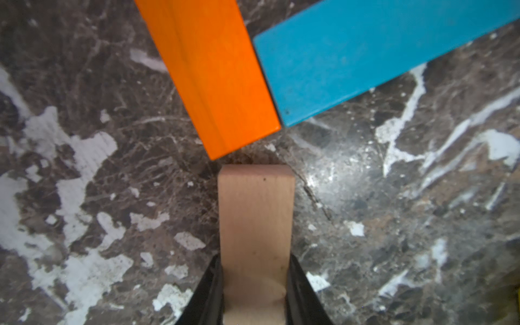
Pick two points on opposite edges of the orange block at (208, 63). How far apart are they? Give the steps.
Actual size ~ 2.7 cm
Edge pixels: (173, 80), (251, 44)
Apparent size = sqrt((251 - 173)**2 + (80 - 44)**2) = 86 px
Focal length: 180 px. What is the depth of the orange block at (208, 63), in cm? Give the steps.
Depth = focal length * actual size / apparent size = 180 * 2.7 / 86 = 5.7 cm
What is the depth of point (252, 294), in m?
0.082
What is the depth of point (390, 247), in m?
0.094
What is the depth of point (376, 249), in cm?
9.4
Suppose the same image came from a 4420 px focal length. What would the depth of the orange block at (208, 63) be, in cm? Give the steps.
Depth = focal length * actual size / apparent size = 4420 * 2.7 / 86 = 138.8 cm
